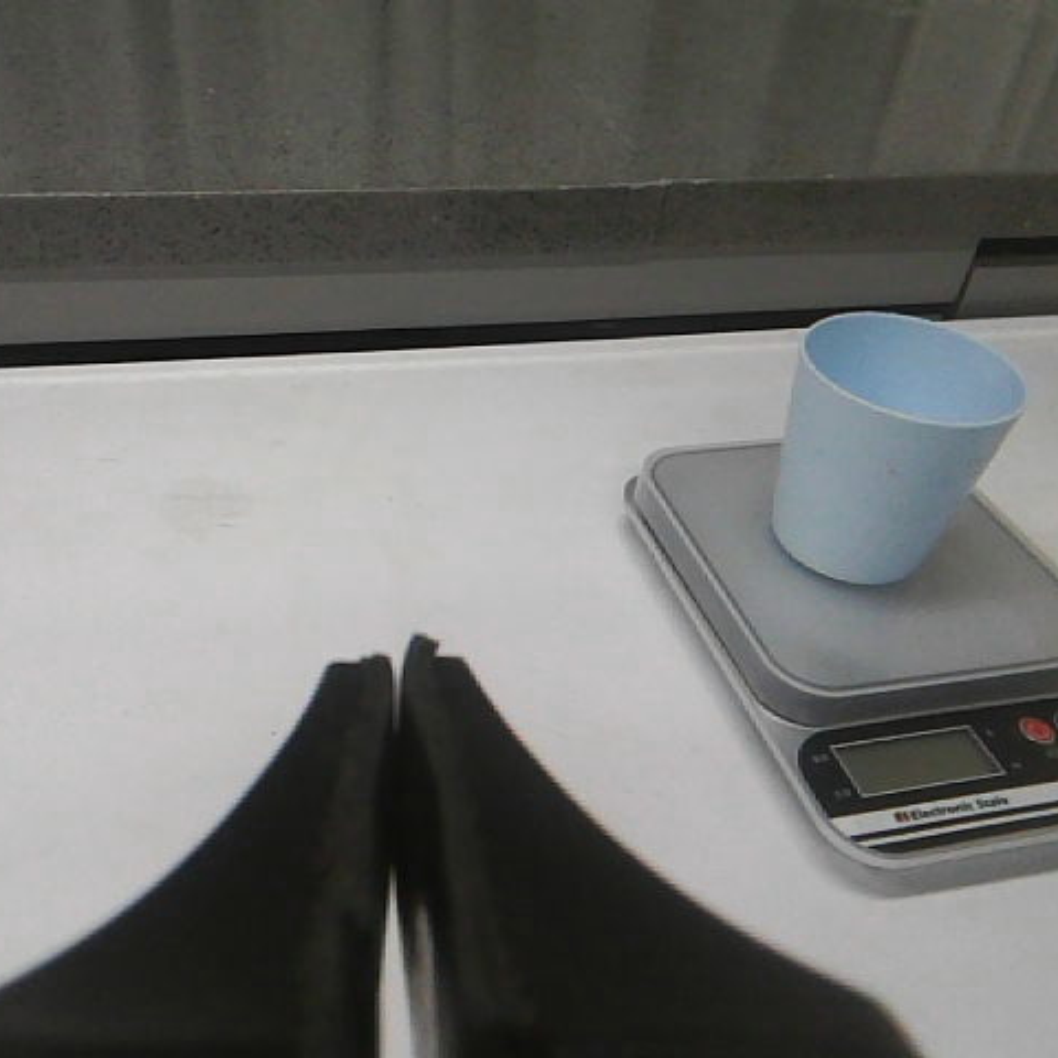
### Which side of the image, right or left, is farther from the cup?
left

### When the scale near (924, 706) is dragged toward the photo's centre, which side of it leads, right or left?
left

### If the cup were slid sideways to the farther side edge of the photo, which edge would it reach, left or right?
left

